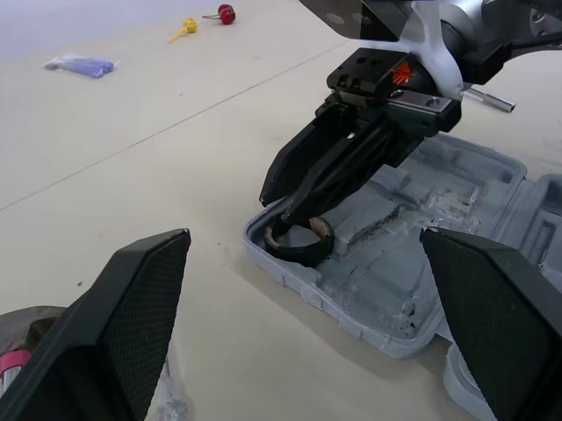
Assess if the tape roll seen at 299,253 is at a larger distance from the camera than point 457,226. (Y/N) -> N
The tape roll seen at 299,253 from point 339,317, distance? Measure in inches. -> ~1.6 in
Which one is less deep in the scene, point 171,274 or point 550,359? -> Point 550,359
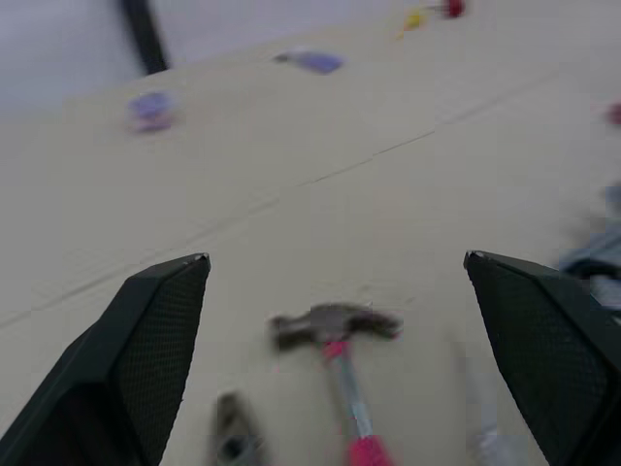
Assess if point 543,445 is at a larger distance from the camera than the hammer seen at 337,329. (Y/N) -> N
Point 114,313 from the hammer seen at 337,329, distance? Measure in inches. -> ~6.2 in
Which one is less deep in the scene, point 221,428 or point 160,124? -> Point 221,428
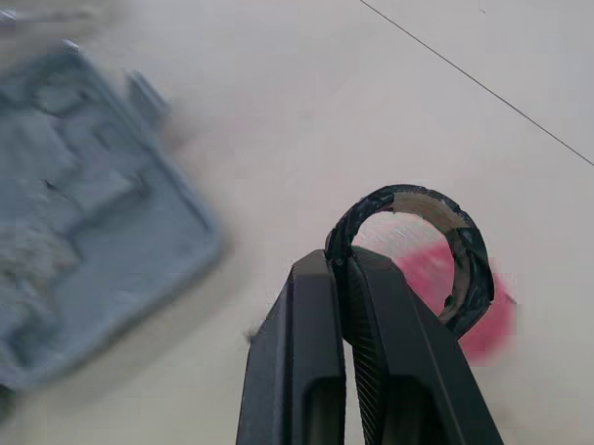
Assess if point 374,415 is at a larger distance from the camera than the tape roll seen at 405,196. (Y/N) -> N
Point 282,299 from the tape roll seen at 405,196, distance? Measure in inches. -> ~1.6 in
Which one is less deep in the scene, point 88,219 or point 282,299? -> Point 282,299
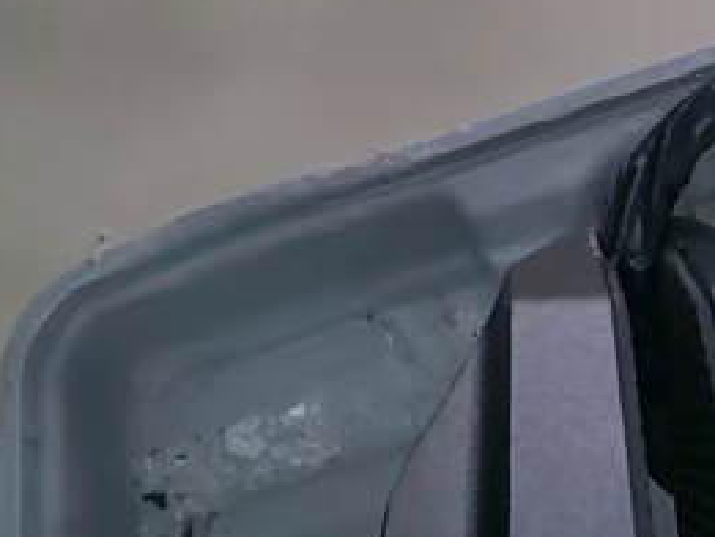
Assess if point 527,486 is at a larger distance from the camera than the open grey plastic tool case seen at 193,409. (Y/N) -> N
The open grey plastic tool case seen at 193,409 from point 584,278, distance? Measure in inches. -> ~3.2 in
